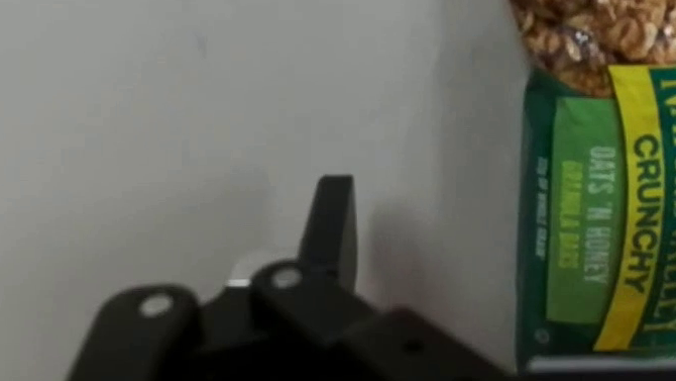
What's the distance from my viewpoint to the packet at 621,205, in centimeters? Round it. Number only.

15

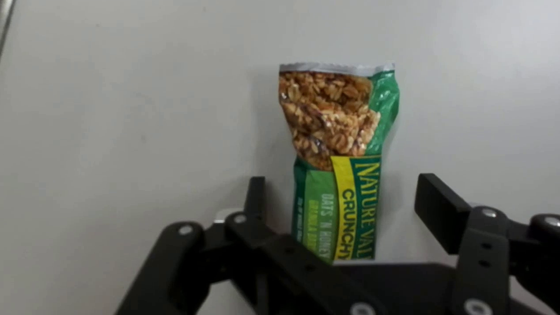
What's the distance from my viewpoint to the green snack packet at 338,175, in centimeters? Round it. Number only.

14

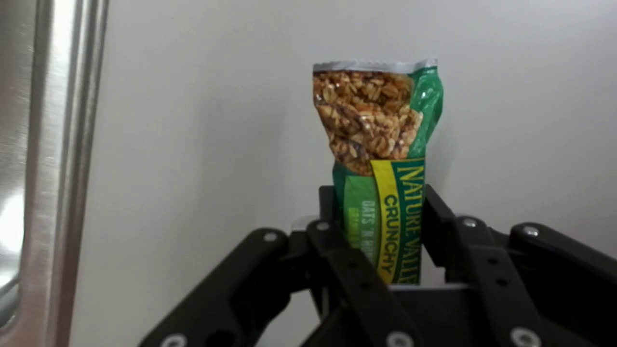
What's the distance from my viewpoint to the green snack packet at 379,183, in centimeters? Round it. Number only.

14

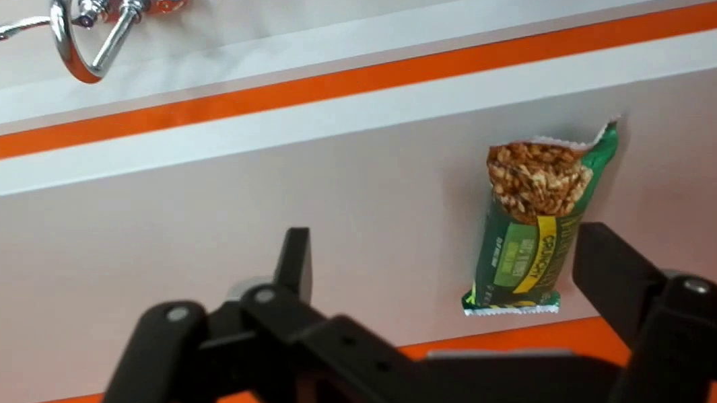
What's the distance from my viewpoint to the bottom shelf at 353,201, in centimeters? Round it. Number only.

23

